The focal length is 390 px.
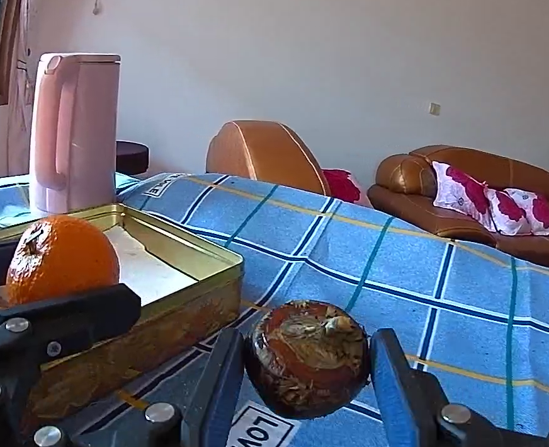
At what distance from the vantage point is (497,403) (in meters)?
0.23

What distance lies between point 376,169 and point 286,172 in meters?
1.60

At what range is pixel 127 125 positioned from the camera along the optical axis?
2.39m

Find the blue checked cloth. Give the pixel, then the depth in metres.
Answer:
(520,328), 0.300 metres

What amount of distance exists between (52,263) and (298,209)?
369 millimetres

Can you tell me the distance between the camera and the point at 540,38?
2.62 metres

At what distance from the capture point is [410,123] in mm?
2715

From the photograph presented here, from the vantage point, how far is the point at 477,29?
2.53 metres

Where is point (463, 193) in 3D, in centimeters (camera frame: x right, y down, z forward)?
(118.6, -19.6, 223.5)

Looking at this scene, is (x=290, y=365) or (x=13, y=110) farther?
(x=13, y=110)

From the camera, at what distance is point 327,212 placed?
45.5cm

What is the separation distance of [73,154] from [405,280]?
0.43 metres

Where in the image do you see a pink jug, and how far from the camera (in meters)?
(73, 133), 0.441 meters

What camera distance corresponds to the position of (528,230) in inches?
89.68

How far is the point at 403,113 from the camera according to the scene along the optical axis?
268.2 centimetres

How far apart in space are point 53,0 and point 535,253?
3619 millimetres

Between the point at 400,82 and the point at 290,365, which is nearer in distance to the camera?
the point at 290,365

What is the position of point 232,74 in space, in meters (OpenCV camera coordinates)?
(-0.286, -0.980, 2.405)

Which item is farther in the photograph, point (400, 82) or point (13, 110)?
point (400, 82)
